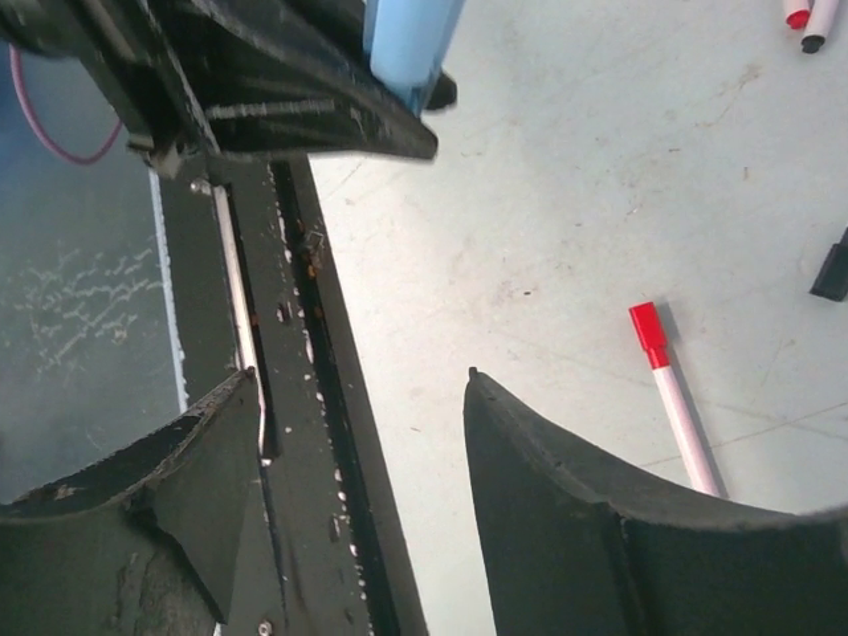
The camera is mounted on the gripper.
Reading the camera's view from left to right, is the gripper reached before the red-capped marker at pixel (644, 314)?
Answer: yes
Suppose the red-capped marker at pixel (644, 314) were carried across to the other side of the gripper. Would the gripper then be to the right of it, as the camera sees it?
Answer: yes
Suppose you trimmed away the left half of the picture. Would most of the black-capped white marker at pixel (847, 252) remain?
Answer: yes
